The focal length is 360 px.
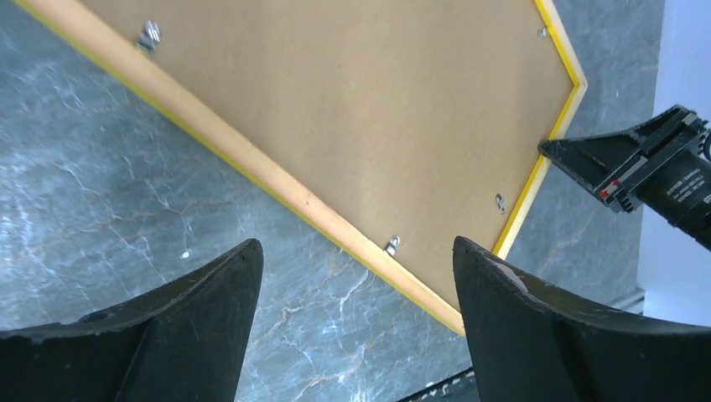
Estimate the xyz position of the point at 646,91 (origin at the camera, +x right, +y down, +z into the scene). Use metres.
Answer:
(0.467, -0.181, 0.586)

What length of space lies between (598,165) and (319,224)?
0.944ft

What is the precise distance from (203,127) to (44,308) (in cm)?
12.1

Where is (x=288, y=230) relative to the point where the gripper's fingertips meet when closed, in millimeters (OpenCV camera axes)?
(-49, 1, 103)

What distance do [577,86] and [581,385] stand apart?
0.480 meters

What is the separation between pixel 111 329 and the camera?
0.061 metres

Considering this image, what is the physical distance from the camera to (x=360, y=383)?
30.3cm

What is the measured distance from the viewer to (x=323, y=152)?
25.4 cm

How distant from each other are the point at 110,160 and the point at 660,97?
808 millimetres

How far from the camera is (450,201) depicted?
0.336 m

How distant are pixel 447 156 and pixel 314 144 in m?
0.135

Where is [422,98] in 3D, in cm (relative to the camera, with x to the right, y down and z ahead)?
(5.2, -8.7, 30.3)

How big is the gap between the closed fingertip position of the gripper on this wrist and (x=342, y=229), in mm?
118

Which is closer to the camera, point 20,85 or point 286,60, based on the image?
point 20,85

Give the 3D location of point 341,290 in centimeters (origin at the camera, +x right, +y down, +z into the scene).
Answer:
(-1.5, 6.9, 28.3)

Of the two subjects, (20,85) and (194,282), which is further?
(20,85)

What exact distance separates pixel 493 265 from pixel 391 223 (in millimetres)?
190

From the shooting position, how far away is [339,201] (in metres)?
0.266

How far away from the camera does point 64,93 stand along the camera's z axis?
17.7 centimetres

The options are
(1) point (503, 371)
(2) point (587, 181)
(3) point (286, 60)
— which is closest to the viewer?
(1) point (503, 371)

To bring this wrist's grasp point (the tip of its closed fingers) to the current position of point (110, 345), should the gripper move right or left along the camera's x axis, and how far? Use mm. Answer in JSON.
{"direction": "left", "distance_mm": 39}

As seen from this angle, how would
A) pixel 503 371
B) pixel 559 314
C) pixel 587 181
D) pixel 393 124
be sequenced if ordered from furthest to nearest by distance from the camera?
pixel 587 181
pixel 393 124
pixel 503 371
pixel 559 314

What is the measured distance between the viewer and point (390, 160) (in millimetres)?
290

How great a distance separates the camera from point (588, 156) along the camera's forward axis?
36.7cm

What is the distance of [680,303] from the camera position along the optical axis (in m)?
0.628

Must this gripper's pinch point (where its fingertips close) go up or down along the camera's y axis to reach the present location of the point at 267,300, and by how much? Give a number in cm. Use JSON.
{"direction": "down", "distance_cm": 4.9}

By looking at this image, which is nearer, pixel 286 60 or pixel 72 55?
pixel 72 55
